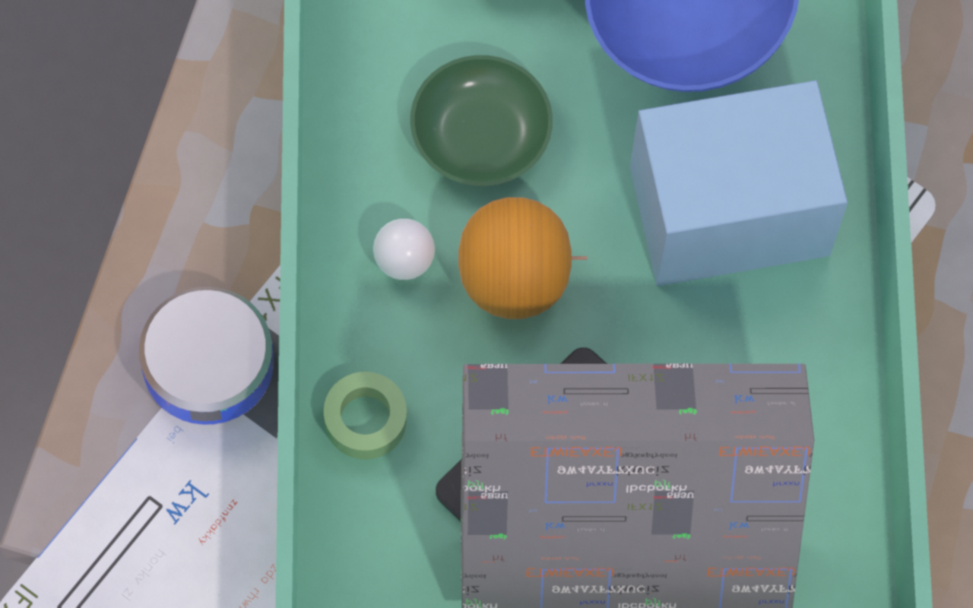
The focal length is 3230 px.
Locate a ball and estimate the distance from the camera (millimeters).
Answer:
[404,249], 2078 millimeters

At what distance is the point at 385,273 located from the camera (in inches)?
82.56

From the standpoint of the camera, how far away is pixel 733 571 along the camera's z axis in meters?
1.981

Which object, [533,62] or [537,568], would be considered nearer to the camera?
[537,568]

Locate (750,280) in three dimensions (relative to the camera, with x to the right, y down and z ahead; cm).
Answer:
(17.3, -1.5, 211.6)

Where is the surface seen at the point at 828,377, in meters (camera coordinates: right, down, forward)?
(0.222, 0.048, 2.093)

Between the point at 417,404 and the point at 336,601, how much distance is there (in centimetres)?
14.1

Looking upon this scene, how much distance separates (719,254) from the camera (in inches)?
81.86

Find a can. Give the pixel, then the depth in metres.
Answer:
(206, 356), 2.056 metres

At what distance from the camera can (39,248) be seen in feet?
10.275

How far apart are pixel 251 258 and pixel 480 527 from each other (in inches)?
11.08

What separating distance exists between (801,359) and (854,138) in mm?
162

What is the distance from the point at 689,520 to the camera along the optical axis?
76.63 inches

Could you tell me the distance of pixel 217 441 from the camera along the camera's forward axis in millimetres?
2073

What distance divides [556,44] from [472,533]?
387 millimetres

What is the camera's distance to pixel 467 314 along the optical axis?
210.4 cm

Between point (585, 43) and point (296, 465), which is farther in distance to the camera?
point (585, 43)

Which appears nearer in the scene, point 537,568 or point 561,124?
point 537,568

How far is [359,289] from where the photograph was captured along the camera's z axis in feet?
6.917
